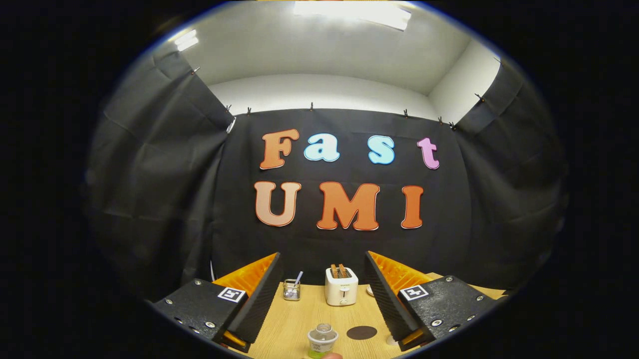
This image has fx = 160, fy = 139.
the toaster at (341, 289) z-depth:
0.479 m.
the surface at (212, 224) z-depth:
0.811 m.
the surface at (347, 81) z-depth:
1.918 m.
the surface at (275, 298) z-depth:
0.517 m.
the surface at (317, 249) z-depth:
0.805 m.
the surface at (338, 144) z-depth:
1.014 m.
